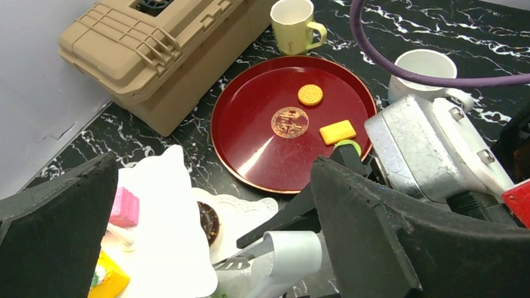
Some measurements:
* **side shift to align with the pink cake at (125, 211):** 8.3 centimetres left.
